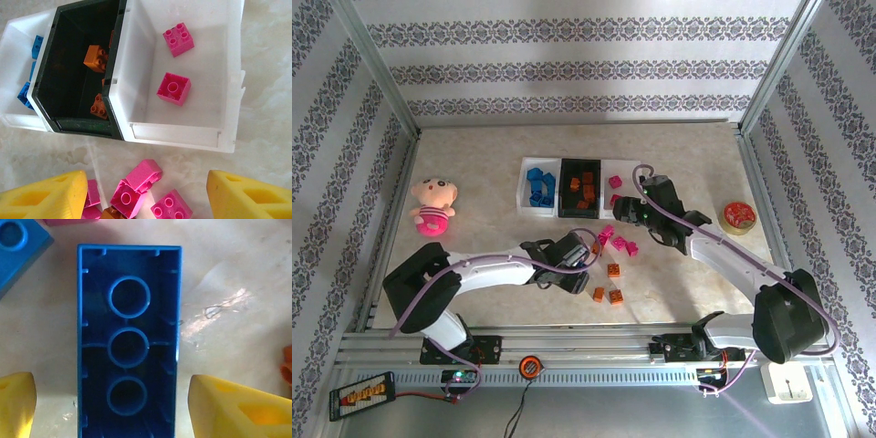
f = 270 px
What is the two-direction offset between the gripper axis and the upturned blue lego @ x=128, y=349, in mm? right 5, then up 13
